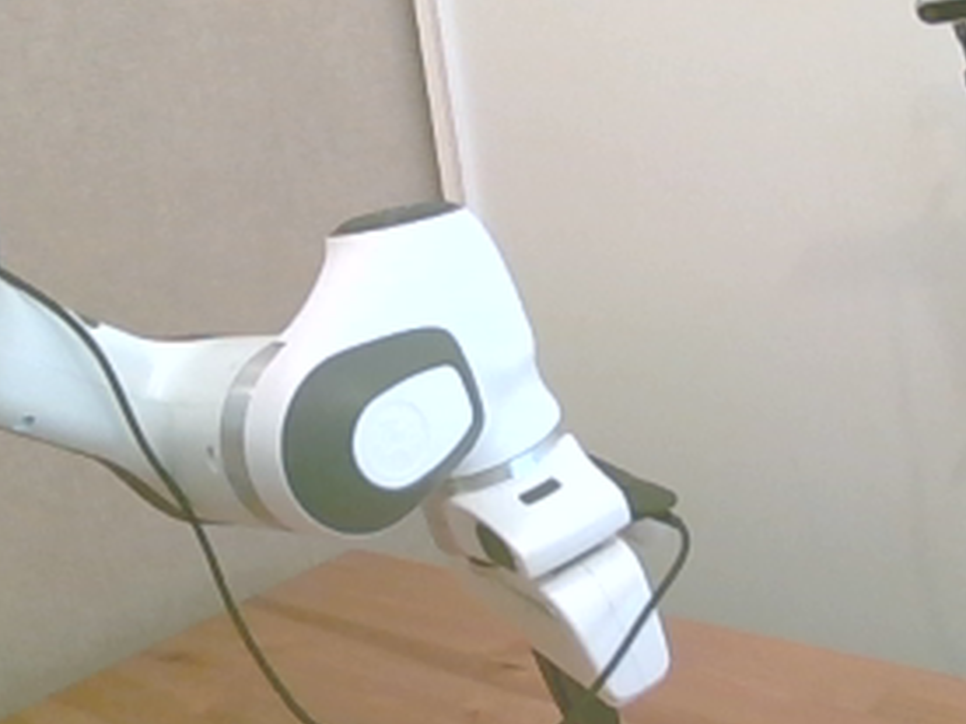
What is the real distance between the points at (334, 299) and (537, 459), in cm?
13.3
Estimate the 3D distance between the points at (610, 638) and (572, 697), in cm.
11.5
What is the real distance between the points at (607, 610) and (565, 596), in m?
0.022
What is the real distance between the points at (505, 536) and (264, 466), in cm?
12.4
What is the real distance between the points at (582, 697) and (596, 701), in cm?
1.1
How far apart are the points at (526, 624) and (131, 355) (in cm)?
25.2
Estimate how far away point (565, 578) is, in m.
0.668
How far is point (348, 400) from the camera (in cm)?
60.3
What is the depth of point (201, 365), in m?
0.668
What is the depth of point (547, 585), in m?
0.666
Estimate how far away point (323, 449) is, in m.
0.600
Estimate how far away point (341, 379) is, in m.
0.606
